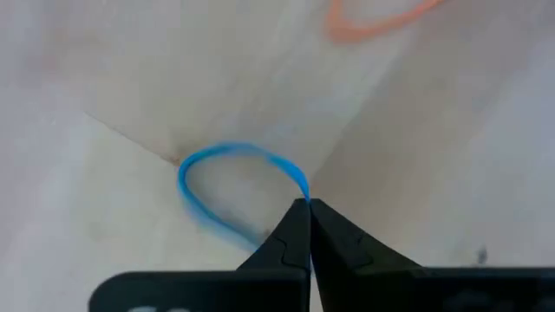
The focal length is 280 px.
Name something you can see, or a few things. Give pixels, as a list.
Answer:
- blue rubber band [231,187]
- orange rubber band [376,20]

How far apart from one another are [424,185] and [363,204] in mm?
28

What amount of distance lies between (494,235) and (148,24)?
17.7cm

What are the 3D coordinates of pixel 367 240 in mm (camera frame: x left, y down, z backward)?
(-22, 20, -70)

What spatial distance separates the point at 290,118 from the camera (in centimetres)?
11.5

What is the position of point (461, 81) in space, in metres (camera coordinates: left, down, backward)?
(-0.075, -0.032, -0.115)

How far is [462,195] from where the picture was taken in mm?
126

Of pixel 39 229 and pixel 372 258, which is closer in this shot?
pixel 372 258

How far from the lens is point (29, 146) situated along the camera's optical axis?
4.47 inches

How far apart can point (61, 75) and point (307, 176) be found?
10.6 centimetres

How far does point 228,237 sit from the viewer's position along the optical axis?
4.96 inches

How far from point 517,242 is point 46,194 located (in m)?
0.21

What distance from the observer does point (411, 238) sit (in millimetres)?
130

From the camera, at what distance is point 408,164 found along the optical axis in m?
0.12

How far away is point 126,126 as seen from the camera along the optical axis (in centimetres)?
11.3

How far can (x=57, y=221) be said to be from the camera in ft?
0.40

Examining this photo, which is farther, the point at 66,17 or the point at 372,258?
the point at 66,17

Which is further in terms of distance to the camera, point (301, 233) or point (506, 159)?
point (506, 159)
